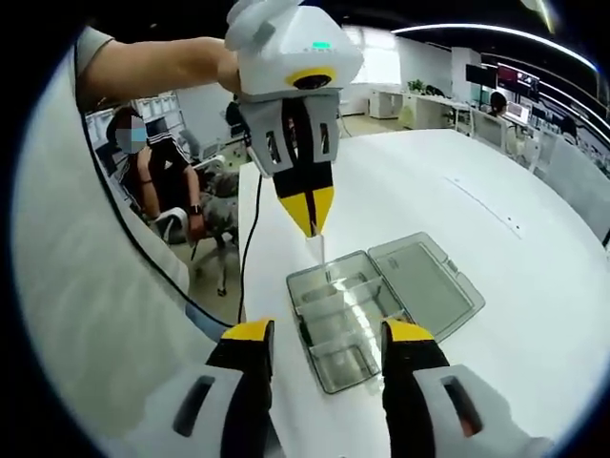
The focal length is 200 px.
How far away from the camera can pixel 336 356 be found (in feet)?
0.706

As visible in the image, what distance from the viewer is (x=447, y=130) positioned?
0.923m

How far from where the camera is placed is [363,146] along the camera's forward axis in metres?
0.722

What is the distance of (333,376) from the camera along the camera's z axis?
196 mm

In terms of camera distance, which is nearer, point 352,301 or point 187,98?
point 352,301

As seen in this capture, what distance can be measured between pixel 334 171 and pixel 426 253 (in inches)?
14.95

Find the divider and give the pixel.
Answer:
[315, 247]

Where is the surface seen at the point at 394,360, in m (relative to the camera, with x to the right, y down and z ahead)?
(0.033, 0.057, 0.072)

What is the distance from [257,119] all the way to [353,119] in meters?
4.786

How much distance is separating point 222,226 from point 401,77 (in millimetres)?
5322

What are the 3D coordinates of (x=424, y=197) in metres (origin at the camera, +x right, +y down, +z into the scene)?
(0.252, -0.084, 0.435)

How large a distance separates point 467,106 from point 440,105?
0.641 m

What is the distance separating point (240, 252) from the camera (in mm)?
374

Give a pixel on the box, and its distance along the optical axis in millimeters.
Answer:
[336, 320], 254 millimeters

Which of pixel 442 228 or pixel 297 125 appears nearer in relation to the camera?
pixel 297 125

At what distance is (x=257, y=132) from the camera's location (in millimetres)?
135

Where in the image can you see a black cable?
[245,258]

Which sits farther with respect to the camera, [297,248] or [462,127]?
[462,127]

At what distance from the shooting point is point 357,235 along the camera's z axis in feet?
1.216

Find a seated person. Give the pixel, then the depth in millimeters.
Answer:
(158, 180), 819 millimeters

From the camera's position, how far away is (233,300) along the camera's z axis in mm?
1140
